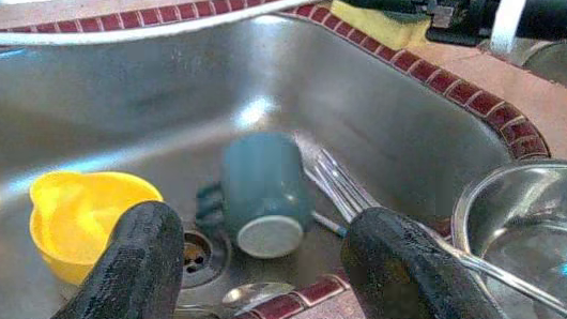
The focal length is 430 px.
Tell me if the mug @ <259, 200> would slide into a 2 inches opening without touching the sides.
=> no
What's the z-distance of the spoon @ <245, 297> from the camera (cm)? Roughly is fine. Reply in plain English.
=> In this image, the depth of the spoon @ <245, 297> is roughly 36 centimeters.
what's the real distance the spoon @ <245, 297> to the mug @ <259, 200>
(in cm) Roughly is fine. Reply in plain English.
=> In the real scene, the spoon @ <245, 297> and the mug @ <259, 200> are separated by 8 centimeters, point to point.
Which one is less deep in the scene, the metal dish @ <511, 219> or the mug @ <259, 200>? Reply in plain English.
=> Depth-wise, of the metal dish @ <511, 219> and the mug @ <259, 200>, the nearer is the metal dish.
